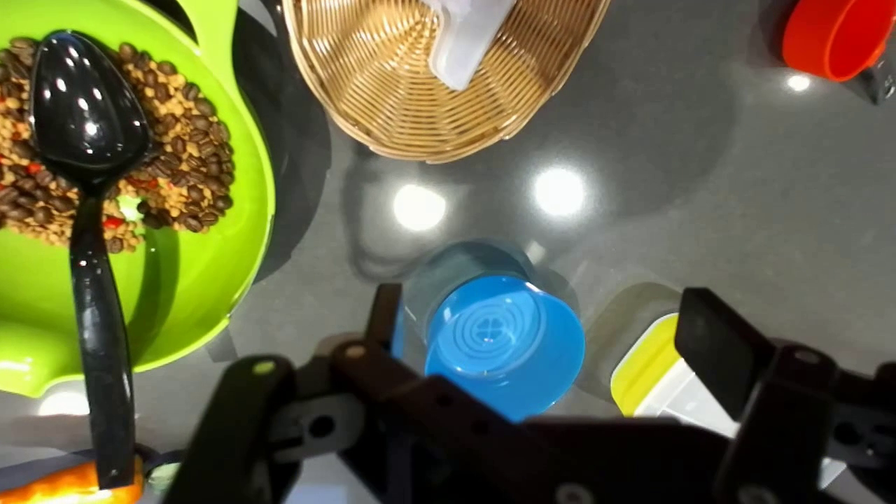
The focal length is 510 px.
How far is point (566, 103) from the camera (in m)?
0.344
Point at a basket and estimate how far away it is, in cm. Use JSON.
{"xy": [362, 40], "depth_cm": 29.6}
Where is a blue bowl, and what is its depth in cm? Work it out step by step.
Location: (505, 334)
Edges: (439, 307), (573, 381)
Apparent size = √((573 − 439)² + (381 − 307)²) = 153 px
Actual size ≈ 11.9 cm
Depth = focal length × actual size / apparent size = 510 × 11.9 / 153 = 39.7 cm
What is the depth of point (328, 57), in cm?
26.8
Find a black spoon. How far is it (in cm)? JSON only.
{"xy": [88, 120], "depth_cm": 26.7}
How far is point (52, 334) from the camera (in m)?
0.275
